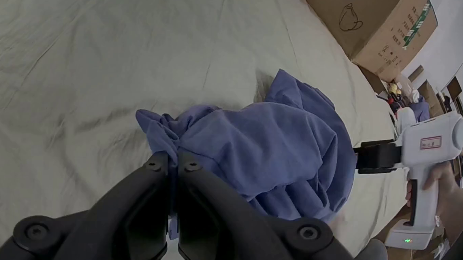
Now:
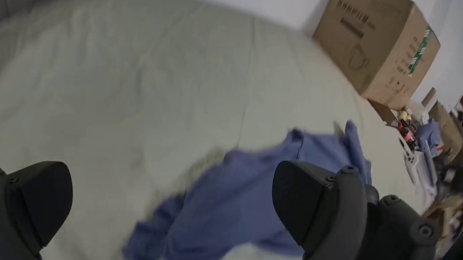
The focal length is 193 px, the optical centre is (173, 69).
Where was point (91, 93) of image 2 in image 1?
[17, 56]
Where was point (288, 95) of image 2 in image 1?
[268, 51]
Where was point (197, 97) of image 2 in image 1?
[145, 51]
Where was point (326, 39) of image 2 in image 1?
out of view
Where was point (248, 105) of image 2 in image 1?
[214, 61]
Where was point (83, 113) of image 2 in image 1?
[4, 80]
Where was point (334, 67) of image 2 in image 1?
[322, 25]
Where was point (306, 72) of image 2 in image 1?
[291, 27]
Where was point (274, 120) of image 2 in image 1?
[248, 82]
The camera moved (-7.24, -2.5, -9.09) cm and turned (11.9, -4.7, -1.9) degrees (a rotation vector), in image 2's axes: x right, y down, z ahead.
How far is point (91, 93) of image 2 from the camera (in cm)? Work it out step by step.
In image 1: (17, 56)
Lens distortion: too large to triangulate
Estimated depth ≈ 36.1 cm
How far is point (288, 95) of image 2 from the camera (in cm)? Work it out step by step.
In image 1: (268, 51)
Lens distortion: too large to triangulate
Estimated depth ≈ 48.1 cm
